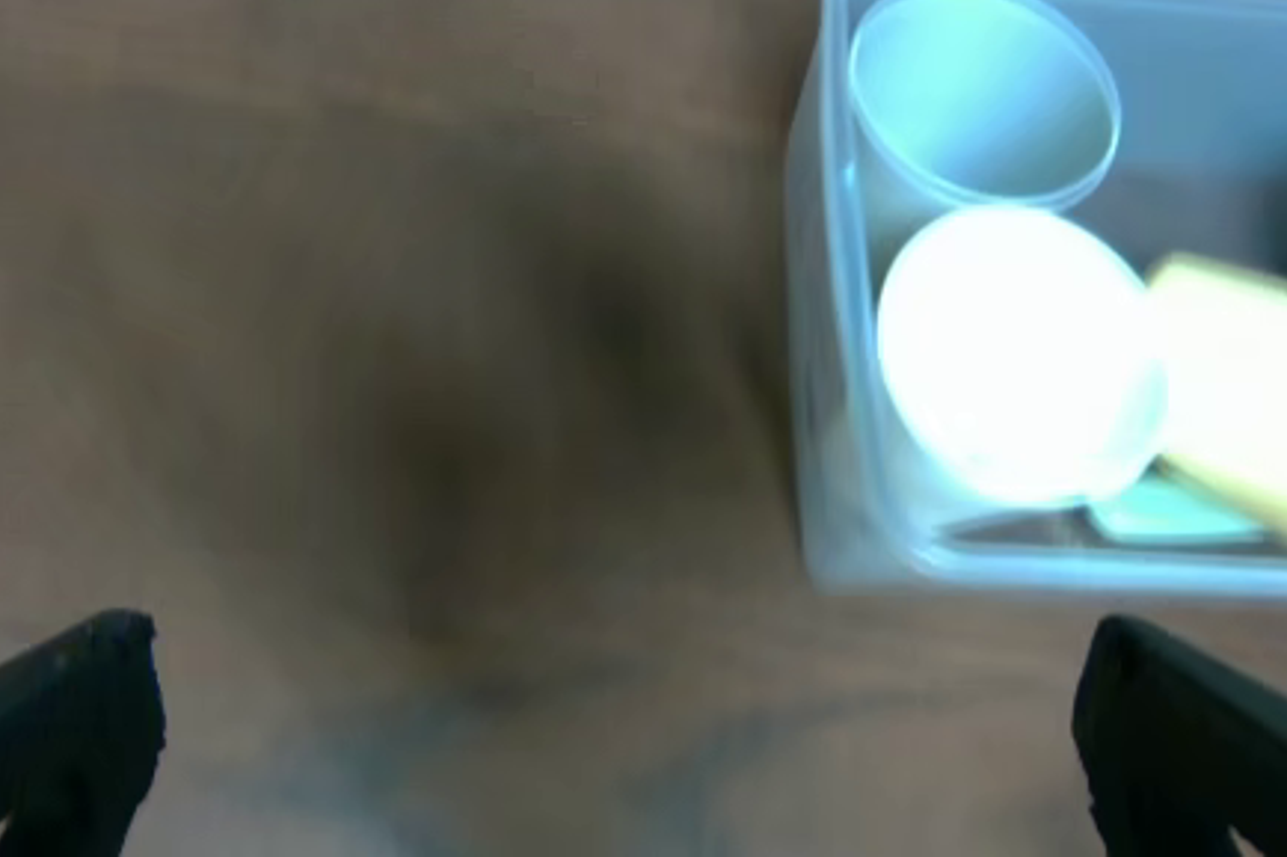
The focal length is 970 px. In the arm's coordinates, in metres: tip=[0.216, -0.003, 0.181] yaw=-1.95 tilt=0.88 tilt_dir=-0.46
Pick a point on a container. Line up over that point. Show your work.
Container: at (1273, 45)
Going straight down, the gripper lands at: (542, 721)
Error right in the image ≈ 0.239 m
Error up in the image ≈ 0.214 m
Image right, in the arm's axes = (cos(yaw), sin(yaw)) = (cos(-1.95), sin(-1.95)) = (-0.370, -0.929)
Image up, in the arm's axes = (-sin(yaw), cos(yaw)) = (0.929, -0.370)
Move = error right · image right + error up · image up = 0.239 · (-0.370, -0.929) + 0.214 · (0.929, -0.370) = (0.110, -0.301) m
Goal = tip + move = (0.216, -0.003) + (0.110, -0.301) = (0.326, -0.304) m
Length of the move = √(0.110² + (-0.301)²) = 0.320 m
Lined up already (within 0.02 m)? 0.320 ≥ 0.02, so no
